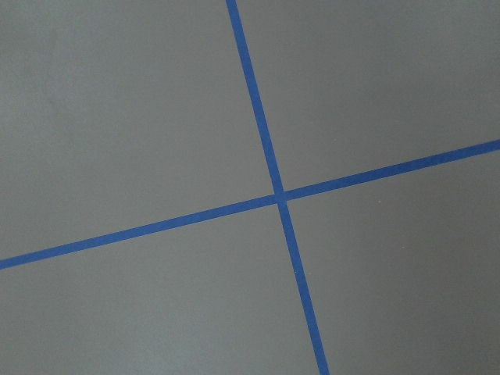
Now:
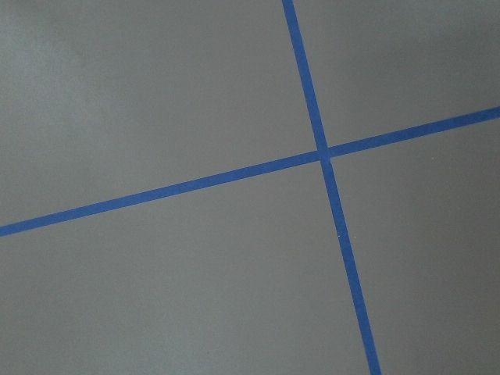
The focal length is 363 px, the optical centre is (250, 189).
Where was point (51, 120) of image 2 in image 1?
[27, 166]
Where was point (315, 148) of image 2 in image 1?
[272, 192]
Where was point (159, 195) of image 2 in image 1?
[130, 235]
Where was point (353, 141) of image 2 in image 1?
[307, 185]
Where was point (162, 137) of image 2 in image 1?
[131, 181]
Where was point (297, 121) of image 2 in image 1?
[255, 167]
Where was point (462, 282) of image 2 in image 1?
[406, 313]
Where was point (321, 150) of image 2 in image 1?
[278, 194]
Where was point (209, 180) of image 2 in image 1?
[176, 221]
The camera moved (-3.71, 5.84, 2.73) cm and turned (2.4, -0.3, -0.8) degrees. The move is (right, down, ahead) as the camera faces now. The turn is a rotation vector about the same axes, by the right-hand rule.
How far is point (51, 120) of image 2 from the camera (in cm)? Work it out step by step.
Match in image 1: (27, 166)
Lens distortion: small
Without the rotation = (27, 166) rotated by (-2.4, 0.3, 0.8) degrees = (30, 178)
Parallax in y = 178 - 120 = 58 px
Pixels from centre = 178 - 189 = -11 px
Depth = (focal length · move down - pixels from centre · move ahead) / parallax = (363 · 5.84 - (-11) · 2.73) / 58 = (2119.92 - (-30.03)) / 58 = 2149.95 / 58 = 37.1 cm
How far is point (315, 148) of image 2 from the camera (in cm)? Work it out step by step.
Match in image 1: (272, 192)
Lens distortion: small
Without the rotation = (272, 192) rotated by (-2.4, 0.3, 0.8) degrees = (274, 208)
Parallax in y = 208 - 148 = 60 px
Pixels from centre = 208 - 189 = 19 px
Depth = (focal length · move down - pixels from centre · move ahead) / parallax = (363 · 5.84 - 19 · 2.73) / 60 = (2119.92 - 51.87) / 60 = 2068.05 / 60 = 34.5 cm
